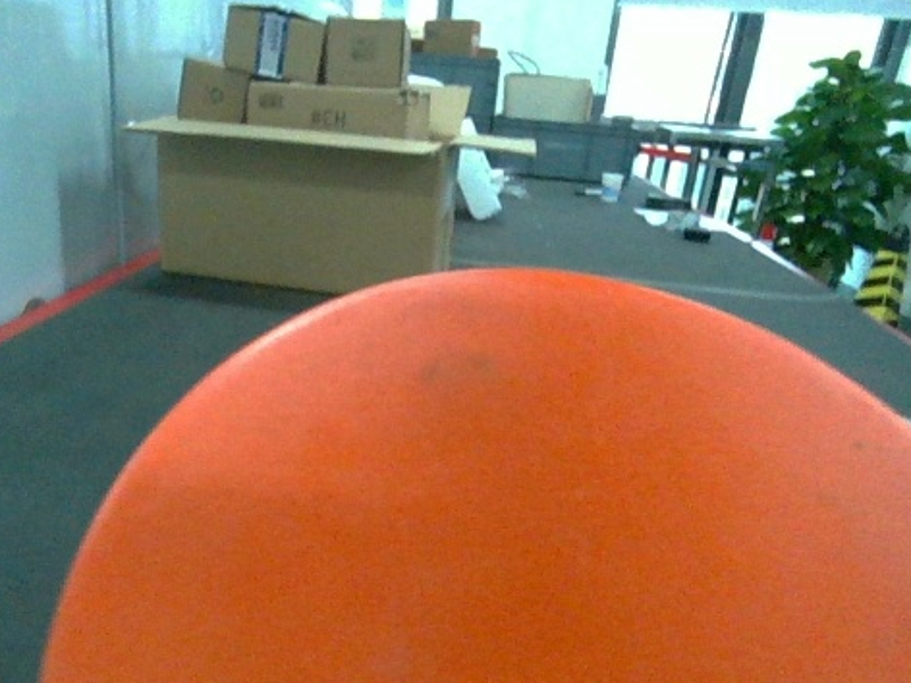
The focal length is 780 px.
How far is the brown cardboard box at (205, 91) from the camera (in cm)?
131.9
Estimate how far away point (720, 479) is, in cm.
7.7
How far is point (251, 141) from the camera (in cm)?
121.4
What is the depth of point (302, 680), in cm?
6.9
